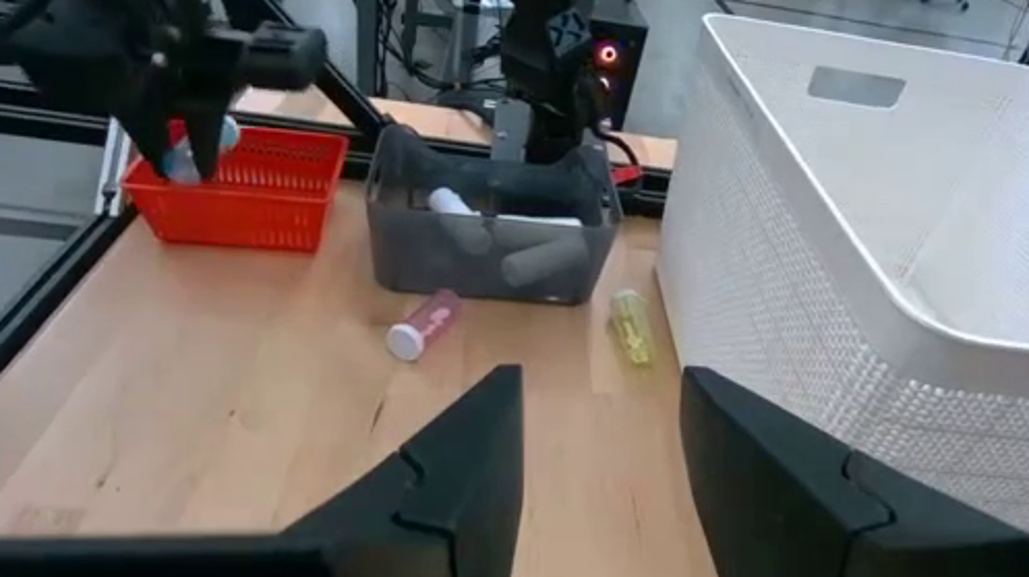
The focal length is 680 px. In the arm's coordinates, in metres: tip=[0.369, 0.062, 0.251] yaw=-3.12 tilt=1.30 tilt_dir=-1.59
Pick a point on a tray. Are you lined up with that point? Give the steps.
Tray: at (493, 232)
Where the gripper would land if lowered straight down: below the image
Offset right in the image ≈ -0.024 m
Offset up in the image ≈ 0.335 m
Image right, in the arm's axes = (cos(yaw), sin(yaw)) = (cos(-3.12), sin(-3.12)) = (-1.000, -0.022)
Image up, in the arm's axes = (-sin(yaw), cos(yaw)) = (0.022, -1.000)
Move = offset right × image right + offset up × image up = -0.024 × (-1.000, -0.022) + 0.335 × (0.022, -1.000) = (0.031, -0.334) m
Target = tip + move = (0.369, 0.062) + (0.031, -0.334) = (0.400, -0.272) m
Length of the move = √(0.031² + (-0.334)²) = 0.335 m
Lined up (within 0.02 m)? 0.335 ≥ 0.02, so no
